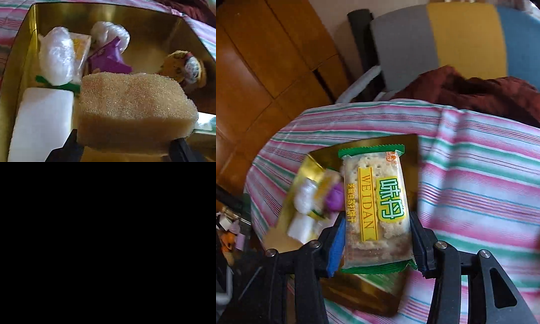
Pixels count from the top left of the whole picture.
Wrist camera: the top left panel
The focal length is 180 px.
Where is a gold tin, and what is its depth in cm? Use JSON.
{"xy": [100, 6], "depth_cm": 27.9}
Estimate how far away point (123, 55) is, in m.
0.280
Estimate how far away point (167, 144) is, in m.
0.103
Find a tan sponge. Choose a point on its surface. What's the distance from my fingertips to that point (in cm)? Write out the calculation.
Where the fingertips would meet: pixel (125, 131), depth ≈ 13.1 cm
Tan sponge: pixel (132, 108), depth ≈ 9.8 cm
Ahead = object depth - fingertip depth = 9.8 - 13.1 = -3.3 cm
Right of the fingertips ≈ 0.4 cm
Down from the fingertips ≈ -2.2 cm
Straight-line distance = √(ahead² + right² + down²) = √((-3.3)² + 0.4² + (-2.2)²) = 4.0 cm
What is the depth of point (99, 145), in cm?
10.2
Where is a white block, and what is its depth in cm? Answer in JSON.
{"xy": [41, 123], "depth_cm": 15.7}
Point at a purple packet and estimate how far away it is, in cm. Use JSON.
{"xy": [107, 58], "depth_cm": 21.2}
